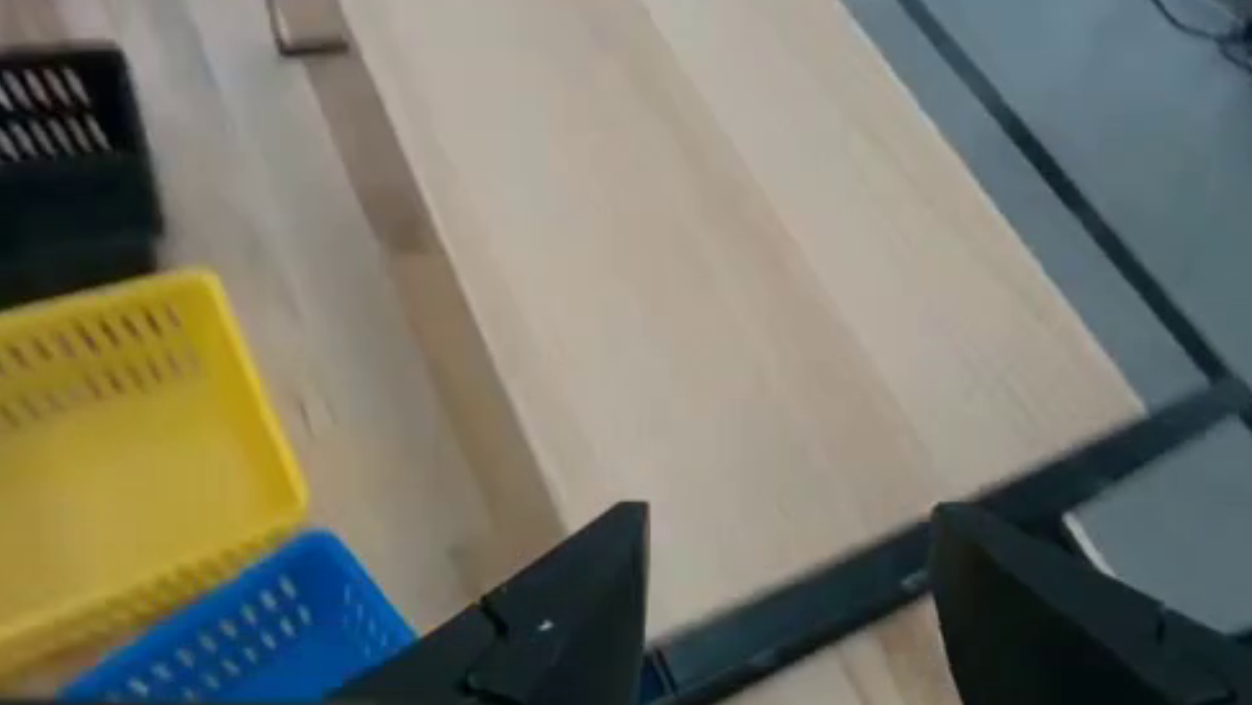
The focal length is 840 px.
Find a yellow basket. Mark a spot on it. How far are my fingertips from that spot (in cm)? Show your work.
Where the fingertips would meet: pixel (793, 533), depth ≈ 10.9 cm
Yellow basket: pixel (98, 482), depth ≈ 32.1 cm
Forward = object depth − fingertip depth = 32.1 − 10.9 = 21.2 cm
Right of the fingertips ≈ -24.9 cm
Down from the fingertips ≈ 1.7 cm
Distance = √(forward² + right² + down²) = √(21.2² + (-24.9)² + 1.7²) = 32.7 cm
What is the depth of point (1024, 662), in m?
0.080
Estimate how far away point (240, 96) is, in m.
0.431
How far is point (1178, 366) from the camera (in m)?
1.838
